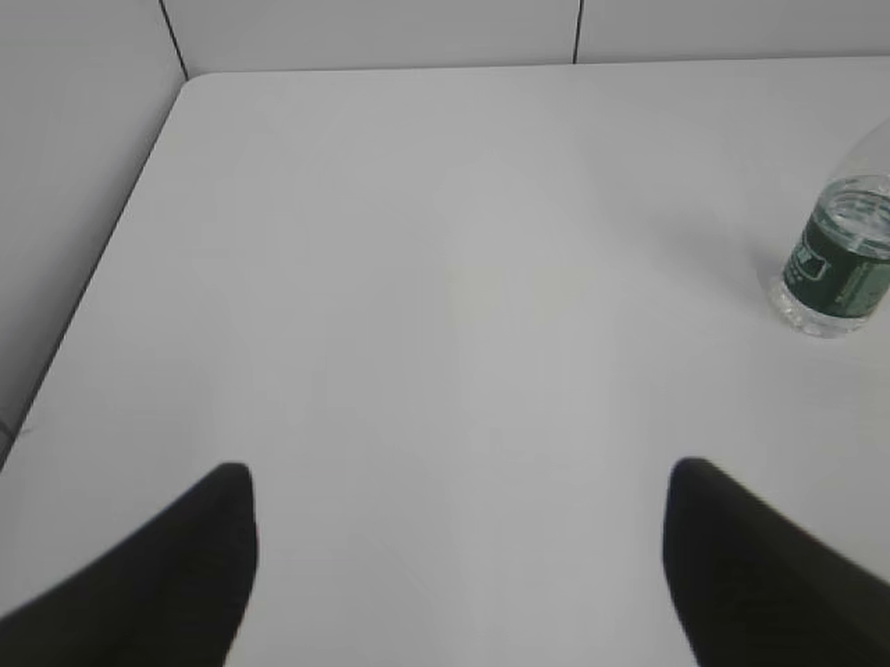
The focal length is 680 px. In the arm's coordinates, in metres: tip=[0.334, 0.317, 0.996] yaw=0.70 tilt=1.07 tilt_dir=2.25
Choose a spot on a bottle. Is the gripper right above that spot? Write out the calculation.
Bottle: pixel (832, 284)
Going straight down, the gripper lands: below the picture
Error right in the picture ≈ 0.238 m
Error up in the picture ≈ 0.240 m
Picture right, in the arm's axes = (cos(yaw), sin(yaw)) = (cos(0.70), sin(0.70)) = (0.765, 0.644)
Picture up, in the arm's axes = (-sin(yaw), cos(yaw)) = (-0.644, 0.765)
Move = error right × picture right + error up × picture up = 0.238 × (0.765, 0.644) + 0.240 × (-0.644, 0.765) = (0.028, 0.337) m
Goal = tip + move = (0.334, 0.317) + (0.028, 0.337) = (0.362, 0.654) m
Length of the move = √(0.028² + 0.337²) = 0.338 m
Lined up (within 0.02 m)? 0.338 ≥ 0.02, so no
